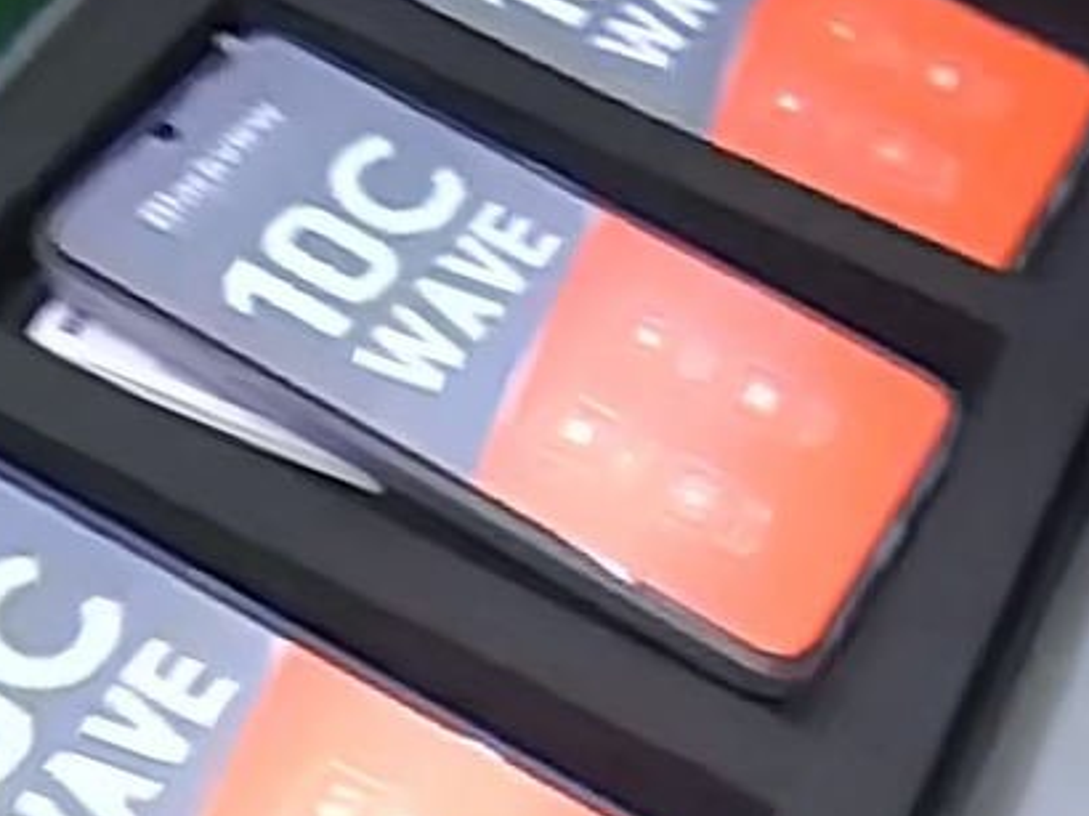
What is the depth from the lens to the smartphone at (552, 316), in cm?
36.6
